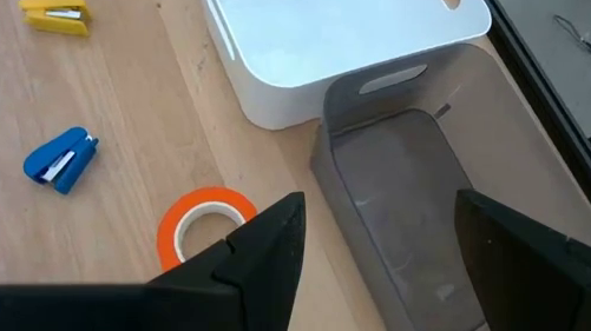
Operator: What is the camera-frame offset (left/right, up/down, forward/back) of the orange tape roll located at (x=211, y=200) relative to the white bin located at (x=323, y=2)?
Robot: left: 64 millimeters; down: 164 millimeters; back: 114 millimeters
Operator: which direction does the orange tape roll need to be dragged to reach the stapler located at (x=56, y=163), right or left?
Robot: left
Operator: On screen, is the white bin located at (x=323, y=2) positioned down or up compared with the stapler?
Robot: up
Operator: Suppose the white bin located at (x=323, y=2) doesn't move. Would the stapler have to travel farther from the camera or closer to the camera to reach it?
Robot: farther
